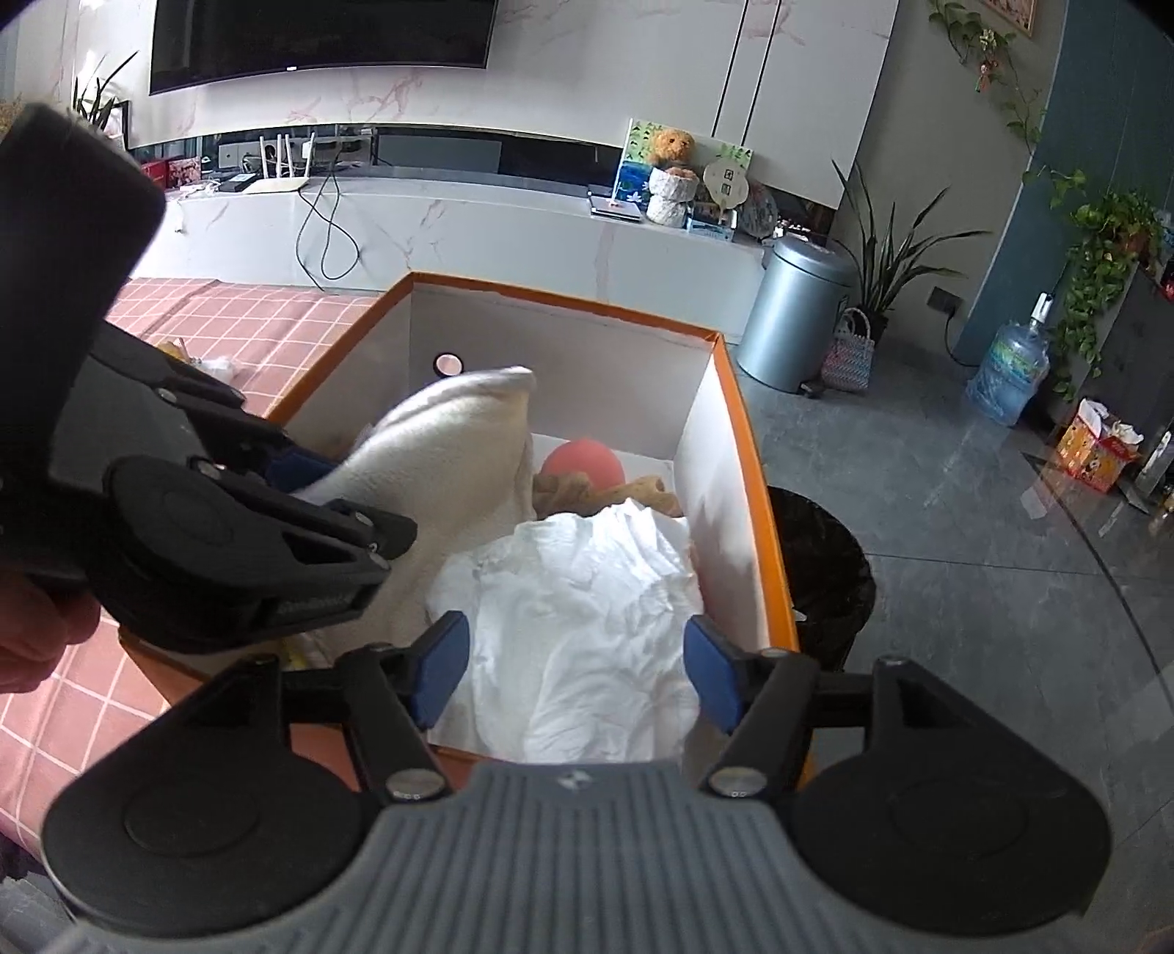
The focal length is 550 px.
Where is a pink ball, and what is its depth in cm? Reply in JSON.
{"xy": [585, 455], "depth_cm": 32.0}
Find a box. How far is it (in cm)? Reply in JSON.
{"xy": [650, 385], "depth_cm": 36.8}
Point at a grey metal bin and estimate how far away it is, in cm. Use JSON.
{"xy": [808, 282], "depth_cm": 126.3}
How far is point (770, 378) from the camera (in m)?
1.490
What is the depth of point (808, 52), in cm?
115.8
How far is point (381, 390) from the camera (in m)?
0.320
